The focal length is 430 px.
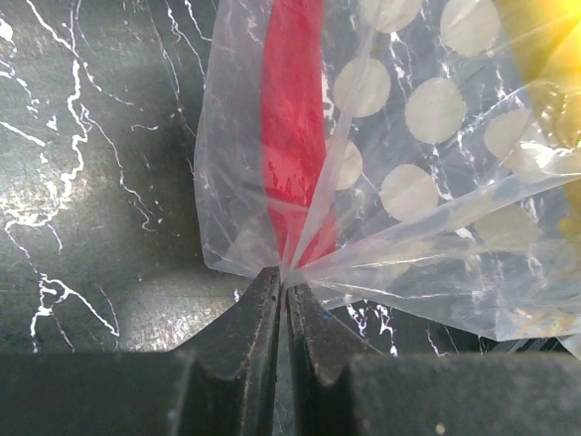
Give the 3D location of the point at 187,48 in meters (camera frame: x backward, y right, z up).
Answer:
(-0.231, -0.055, 0.091)

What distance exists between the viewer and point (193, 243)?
0.714 ft

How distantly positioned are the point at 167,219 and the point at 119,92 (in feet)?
0.213

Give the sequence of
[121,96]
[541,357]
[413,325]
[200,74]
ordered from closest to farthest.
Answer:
1. [541,357]
2. [121,96]
3. [200,74]
4. [413,325]

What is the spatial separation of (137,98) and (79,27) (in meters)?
0.040

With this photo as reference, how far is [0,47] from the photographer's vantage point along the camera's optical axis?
179 millimetres

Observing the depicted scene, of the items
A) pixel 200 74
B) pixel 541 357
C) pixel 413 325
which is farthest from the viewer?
pixel 413 325

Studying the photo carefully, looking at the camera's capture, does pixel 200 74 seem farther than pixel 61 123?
Yes

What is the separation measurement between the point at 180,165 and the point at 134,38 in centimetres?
6.6

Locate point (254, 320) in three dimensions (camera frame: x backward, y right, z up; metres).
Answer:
(-0.097, -0.008, -0.023)

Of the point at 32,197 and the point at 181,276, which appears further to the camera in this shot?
the point at 181,276

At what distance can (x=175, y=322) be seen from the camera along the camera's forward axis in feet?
0.680

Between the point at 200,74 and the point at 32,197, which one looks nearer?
the point at 32,197

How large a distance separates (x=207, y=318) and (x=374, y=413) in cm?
19.5

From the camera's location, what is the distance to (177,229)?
21.4 centimetres

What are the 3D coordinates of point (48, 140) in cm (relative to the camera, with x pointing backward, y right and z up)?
(-18.5, -10.5, 3.3)

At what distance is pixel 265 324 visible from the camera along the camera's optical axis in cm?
9.8

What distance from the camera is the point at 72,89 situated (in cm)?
19.4

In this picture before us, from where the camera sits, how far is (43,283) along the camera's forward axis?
176 mm

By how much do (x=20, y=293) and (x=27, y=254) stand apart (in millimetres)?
16

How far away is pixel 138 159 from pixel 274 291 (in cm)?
11.7

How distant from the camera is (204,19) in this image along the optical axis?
239mm

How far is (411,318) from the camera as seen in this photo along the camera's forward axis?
30.8 centimetres
